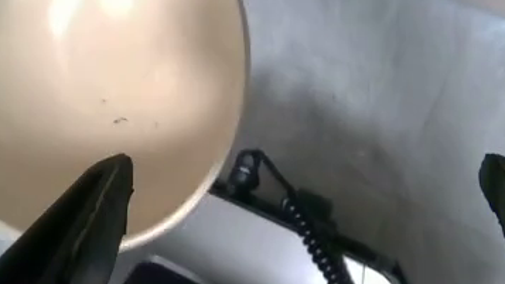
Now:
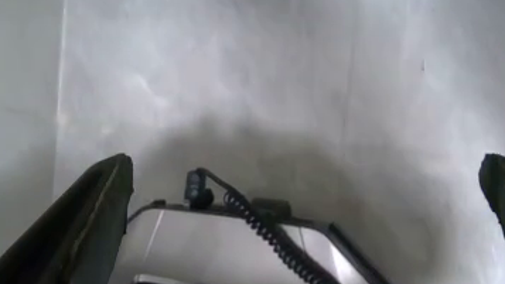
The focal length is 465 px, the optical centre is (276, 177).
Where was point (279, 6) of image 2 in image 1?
[370, 11]
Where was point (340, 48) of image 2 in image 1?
[426, 85]
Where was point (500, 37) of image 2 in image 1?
out of view
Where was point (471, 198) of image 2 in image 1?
out of view
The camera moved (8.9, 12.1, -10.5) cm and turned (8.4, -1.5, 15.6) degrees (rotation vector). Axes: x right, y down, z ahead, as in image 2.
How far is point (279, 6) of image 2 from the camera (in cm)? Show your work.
Match in image 1: (370, 11)
Lens distortion: small
Corrected for the turn = (370, 11) rotated by (-8.4, 1.5, -15.6) degrees = (341, 64)
Disparity in x = 341 - 279 = 62 px
Pixels from centre = 341 - 276 = 65 px
Depth = (focal length × move right - pixels from centre × move ahead) / disparity = (465 × 8.9 - 65 × (-10.5)) / 62 = (4138.5 - (-682.5)) / 62 = 4821 / 62 = 77.8 cm
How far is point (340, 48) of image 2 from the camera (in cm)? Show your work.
Match in image 1: (426, 85)
Lens distortion: small
Corrected for the turn = (426, 85) rotated by (-8.4, 1.5, -15.6) degrees = (415, 115)
Disparity in x = 415 - 340 = 75 px
Pixels from centre = 415 - 276 = 139 px
Depth = (focal length × move right - pixels from centre × move ahead) / disparity = (465 × 8.9 - 139 × (-10.5)) / 75 = (4138.5 - (-1459.5)) / 75 = 5598 / 75 = 74.6 cm
